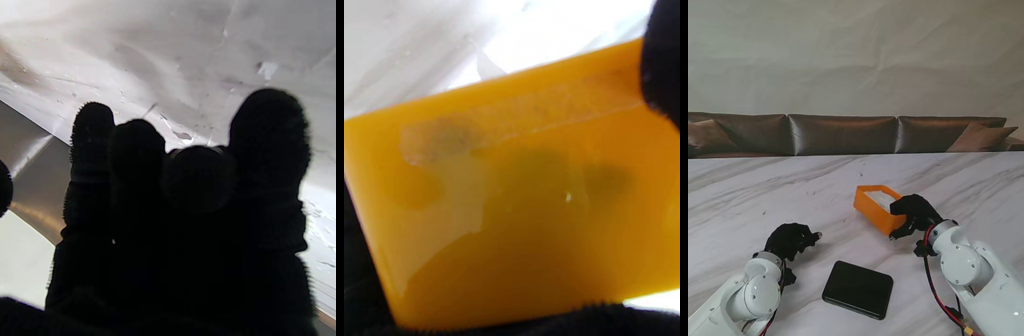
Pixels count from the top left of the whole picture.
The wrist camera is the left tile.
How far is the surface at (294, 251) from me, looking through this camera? 71 millimetres
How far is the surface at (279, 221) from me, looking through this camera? 70 millimetres
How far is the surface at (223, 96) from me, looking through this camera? 113 millimetres
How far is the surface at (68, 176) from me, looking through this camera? 521 millimetres
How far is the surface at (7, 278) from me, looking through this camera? 446 millimetres
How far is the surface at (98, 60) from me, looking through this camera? 145 millimetres
